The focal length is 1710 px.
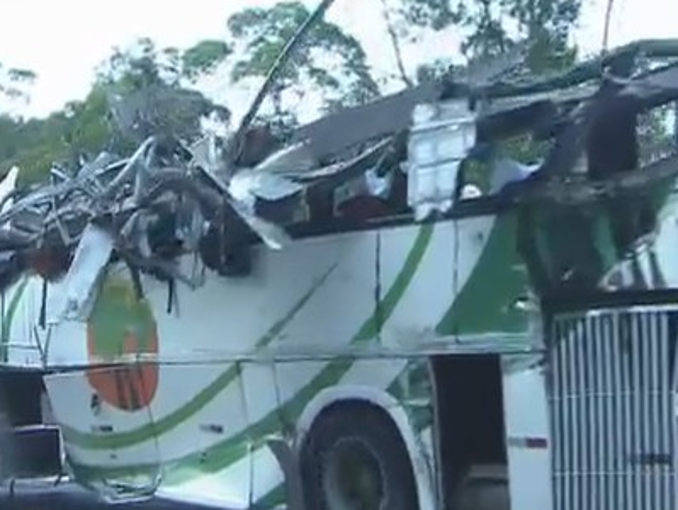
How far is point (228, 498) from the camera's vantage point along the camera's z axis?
12185 mm

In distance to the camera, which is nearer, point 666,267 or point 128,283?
point 666,267

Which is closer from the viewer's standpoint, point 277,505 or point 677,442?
point 677,442

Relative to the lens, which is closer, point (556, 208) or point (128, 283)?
point (556, 208)

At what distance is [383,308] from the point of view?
10870mm

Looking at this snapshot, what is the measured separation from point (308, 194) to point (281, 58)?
99 cm

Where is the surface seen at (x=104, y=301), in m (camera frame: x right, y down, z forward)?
(-1.83, 0.36, 13.27)

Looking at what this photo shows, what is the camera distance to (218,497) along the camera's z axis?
12292 mm

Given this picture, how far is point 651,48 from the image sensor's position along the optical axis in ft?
32.2

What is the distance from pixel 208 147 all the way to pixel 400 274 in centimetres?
168

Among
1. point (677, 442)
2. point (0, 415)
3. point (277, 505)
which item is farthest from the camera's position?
point (0, 415)

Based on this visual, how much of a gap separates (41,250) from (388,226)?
12.8 ft

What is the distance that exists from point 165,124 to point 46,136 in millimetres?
25894

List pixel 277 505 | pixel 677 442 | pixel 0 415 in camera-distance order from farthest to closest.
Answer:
pixel 0 415
pixel 277 505
pixel 677 442

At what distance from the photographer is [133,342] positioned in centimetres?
1305

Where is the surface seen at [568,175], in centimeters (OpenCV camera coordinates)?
(133, -46, 990)

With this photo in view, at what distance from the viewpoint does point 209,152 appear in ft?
37.6

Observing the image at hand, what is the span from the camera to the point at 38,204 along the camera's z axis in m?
13.7

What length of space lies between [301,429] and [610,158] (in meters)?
2.95

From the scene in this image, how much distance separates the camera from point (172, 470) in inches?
503

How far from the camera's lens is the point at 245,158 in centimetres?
1146

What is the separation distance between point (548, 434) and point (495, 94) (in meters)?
2.03

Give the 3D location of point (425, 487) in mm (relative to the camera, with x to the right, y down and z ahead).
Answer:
(535, 1433, 10593)
